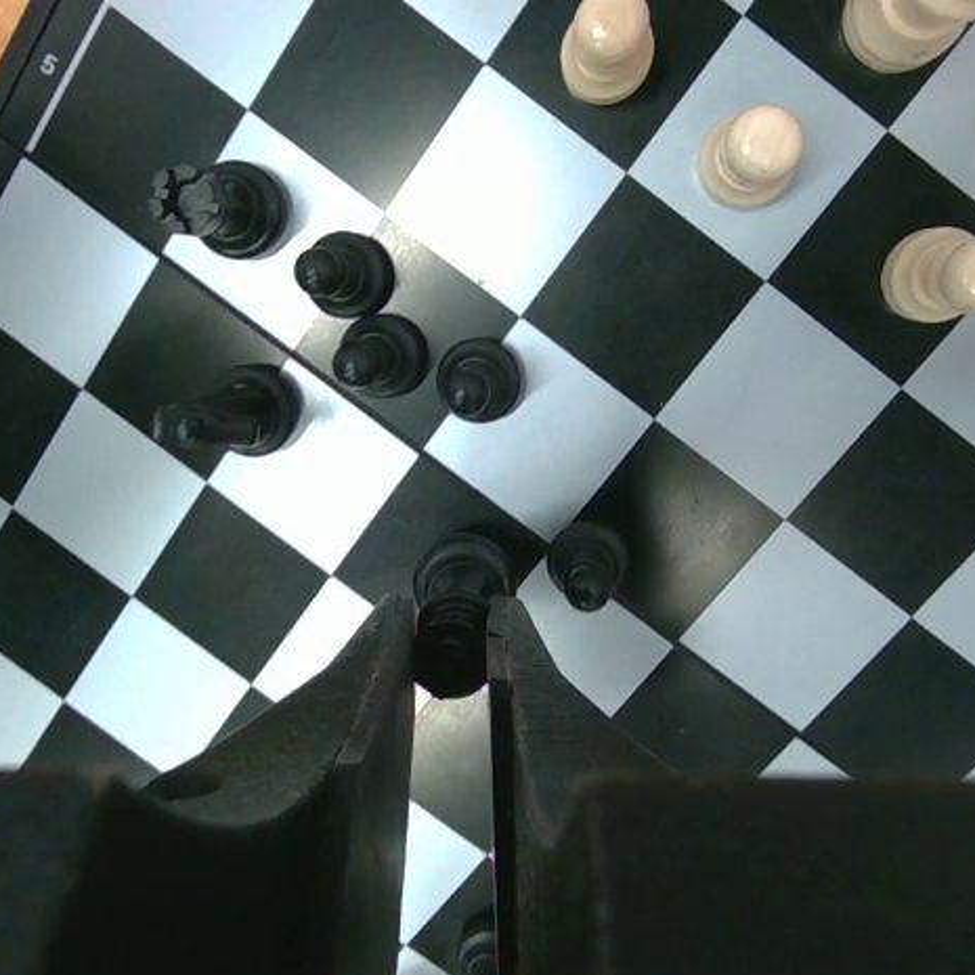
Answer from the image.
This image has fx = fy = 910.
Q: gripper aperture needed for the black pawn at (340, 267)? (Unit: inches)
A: About 0.6 in, judging by the image.
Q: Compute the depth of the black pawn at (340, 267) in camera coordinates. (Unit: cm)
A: Around 15.2 cm.
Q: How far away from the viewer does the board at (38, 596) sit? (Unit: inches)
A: 7.7 in or so.
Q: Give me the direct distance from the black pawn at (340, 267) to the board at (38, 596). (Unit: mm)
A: approx 103 mm
